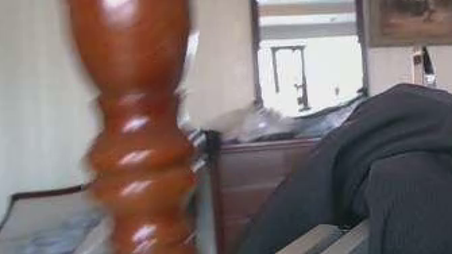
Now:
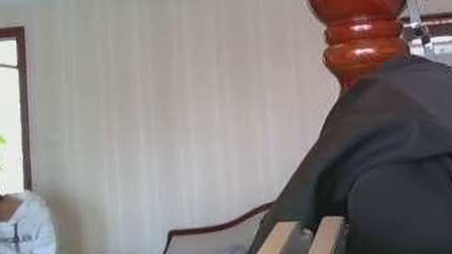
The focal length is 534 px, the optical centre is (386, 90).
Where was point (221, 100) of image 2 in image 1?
hidden
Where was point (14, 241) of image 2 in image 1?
out of view
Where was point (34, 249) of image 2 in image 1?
out of view
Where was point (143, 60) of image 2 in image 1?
out of view
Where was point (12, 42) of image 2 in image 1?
out of view
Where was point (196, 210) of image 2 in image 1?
[46, 170]
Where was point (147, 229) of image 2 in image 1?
out of view
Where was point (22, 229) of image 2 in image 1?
out of view
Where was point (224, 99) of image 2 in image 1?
hidden
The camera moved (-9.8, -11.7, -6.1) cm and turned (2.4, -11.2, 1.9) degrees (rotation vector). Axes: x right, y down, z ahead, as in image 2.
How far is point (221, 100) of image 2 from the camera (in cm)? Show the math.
In image 1: hidden, so can't triangulate
Estimated depth ~ 356.2 cm
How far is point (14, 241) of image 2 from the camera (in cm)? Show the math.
In image 1: out of view, so can't triangulate
Estimated depth ~ 275.7 cm
